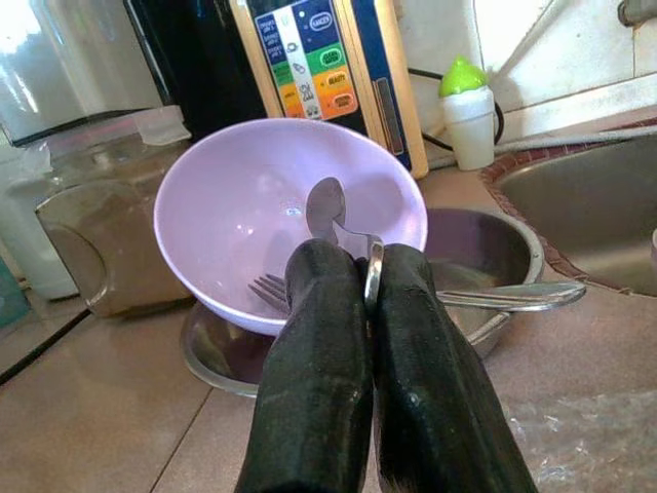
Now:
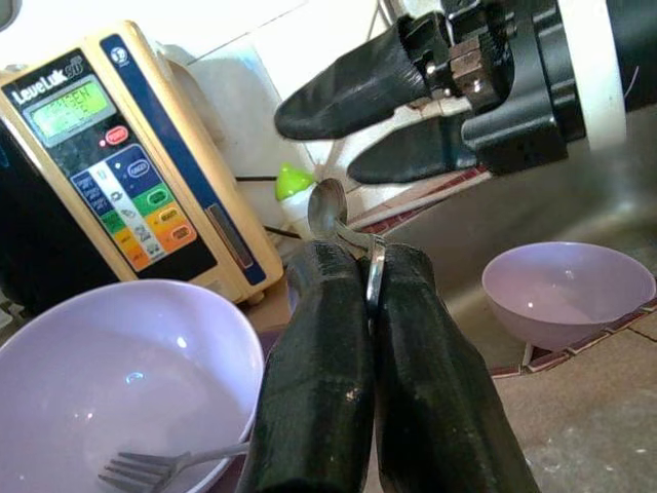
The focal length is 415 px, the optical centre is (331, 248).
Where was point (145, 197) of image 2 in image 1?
[319, 54]
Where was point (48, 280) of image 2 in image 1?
[213, 117]
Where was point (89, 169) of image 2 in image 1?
[274, 13]
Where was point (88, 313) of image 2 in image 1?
[260, 141]
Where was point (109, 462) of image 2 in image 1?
[258, 277]
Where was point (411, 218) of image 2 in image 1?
[578, 153]
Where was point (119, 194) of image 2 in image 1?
[295, 46]
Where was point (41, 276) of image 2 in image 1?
[208, 112]
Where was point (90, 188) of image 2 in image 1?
[271, 33]
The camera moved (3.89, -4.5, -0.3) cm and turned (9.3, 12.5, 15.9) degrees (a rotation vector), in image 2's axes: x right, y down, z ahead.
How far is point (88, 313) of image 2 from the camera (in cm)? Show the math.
Match in image 1: (260, 141)
Lens distortion: small
With the camera's turn undone = (260, 141) rotated by (-9.3, -12.5, -15.9) degrees = (146, 242)
Parallax in y = 242 − 313 = -71 px
Pixels from centre = 242 − 248 = -6 px
Depth = (focal length × move down − pixels from centre × move ahead) / parallax = (415 × (-4.5) − (-6) × (-0.3)) / (-71) = (-1867.5 − 1.8) / (-71) = -1869.3 / (-71) = 26.3 cm
